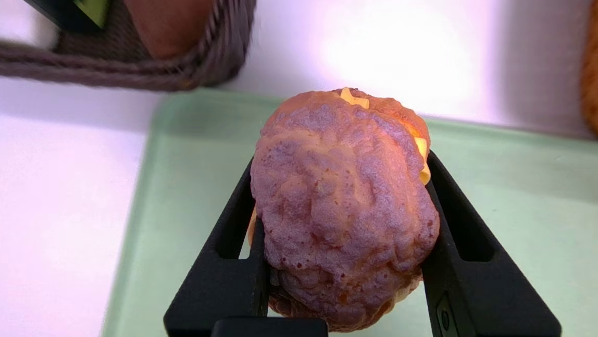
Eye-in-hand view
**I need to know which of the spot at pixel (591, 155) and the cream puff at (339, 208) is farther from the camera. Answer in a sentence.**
Between the spot at pixel (591, 155) and the cream puff at (339, 208), the object deeper in the scene is the spot at pixel (591, 155).

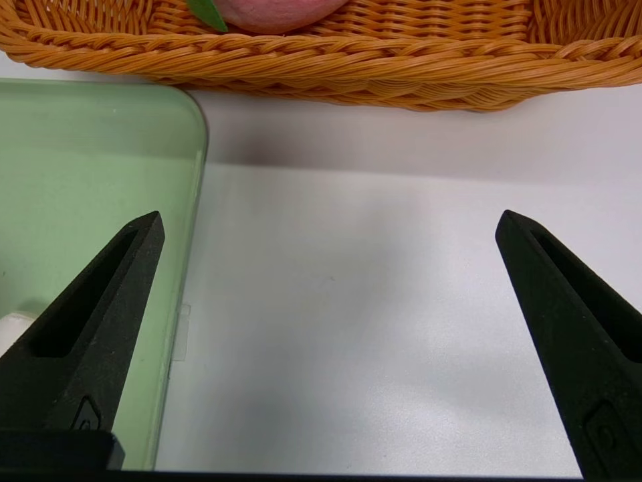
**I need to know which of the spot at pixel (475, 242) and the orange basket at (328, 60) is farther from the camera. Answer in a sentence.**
Between the spot at pixel (475, 242) and the orange basket at (328, 60), the object deeper in the scene is the spot at pixel (475, 242).

